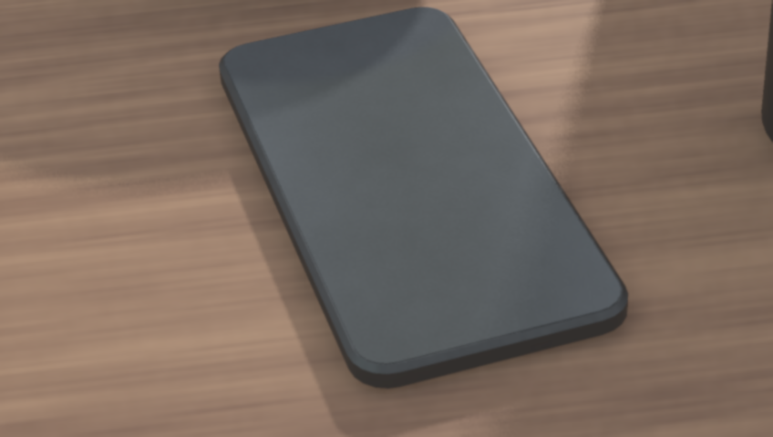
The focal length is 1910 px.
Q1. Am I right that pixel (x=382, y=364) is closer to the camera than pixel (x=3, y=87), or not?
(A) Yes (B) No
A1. A

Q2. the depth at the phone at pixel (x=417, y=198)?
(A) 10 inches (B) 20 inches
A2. B

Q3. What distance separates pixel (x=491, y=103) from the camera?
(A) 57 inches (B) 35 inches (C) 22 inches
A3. C

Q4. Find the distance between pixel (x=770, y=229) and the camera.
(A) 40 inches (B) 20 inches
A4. B

